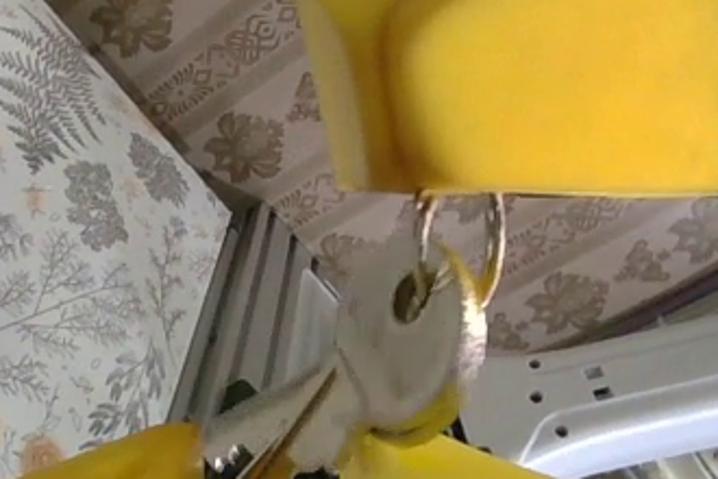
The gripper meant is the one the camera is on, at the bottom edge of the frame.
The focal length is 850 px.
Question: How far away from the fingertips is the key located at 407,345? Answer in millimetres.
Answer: 25

